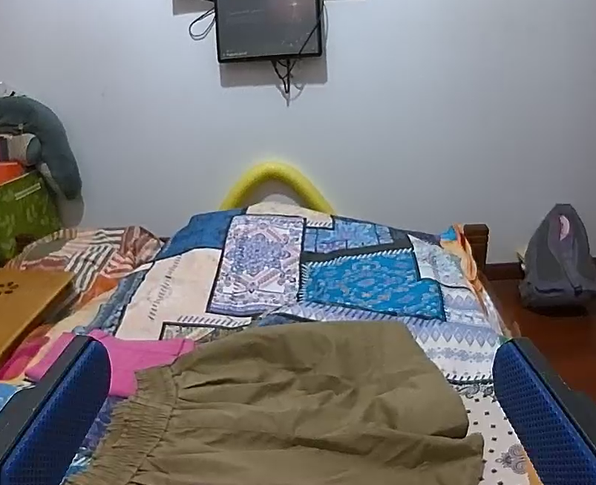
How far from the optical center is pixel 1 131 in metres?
1.58

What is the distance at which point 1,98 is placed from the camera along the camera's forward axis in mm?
1590

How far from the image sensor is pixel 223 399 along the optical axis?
0.45 metres

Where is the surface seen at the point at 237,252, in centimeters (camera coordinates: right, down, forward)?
(-11.9, 2.1, 89.4)

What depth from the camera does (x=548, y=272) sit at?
1540 millimetres

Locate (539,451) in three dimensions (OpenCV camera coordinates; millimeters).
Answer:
(52, 46, 82)

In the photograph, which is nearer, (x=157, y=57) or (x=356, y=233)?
(x=356, y=233)

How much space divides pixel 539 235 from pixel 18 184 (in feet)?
7.01

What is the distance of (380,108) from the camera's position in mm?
1648

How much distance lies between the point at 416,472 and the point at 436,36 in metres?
1.59

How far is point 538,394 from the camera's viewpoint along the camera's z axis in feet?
0.28

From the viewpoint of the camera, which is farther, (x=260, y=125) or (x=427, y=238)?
(x=260, y=125)

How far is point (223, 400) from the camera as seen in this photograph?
0.45m

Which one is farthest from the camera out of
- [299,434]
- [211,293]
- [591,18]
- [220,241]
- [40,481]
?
[591,18]

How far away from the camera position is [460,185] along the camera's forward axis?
5.664 ft

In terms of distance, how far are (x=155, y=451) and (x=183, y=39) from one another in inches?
63.53

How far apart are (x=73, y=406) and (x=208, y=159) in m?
1.74

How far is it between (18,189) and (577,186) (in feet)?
7.63

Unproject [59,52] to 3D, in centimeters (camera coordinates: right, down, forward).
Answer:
(-102.1, -79.6, 164.2)

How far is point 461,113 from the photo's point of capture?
162.6 cm

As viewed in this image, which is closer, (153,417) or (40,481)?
(40,481)

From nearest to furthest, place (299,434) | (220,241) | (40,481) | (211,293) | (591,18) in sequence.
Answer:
(40,481)
(299,434)
(211,293)
(220,241)
(591,18)

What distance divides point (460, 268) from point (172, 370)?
1.620ft
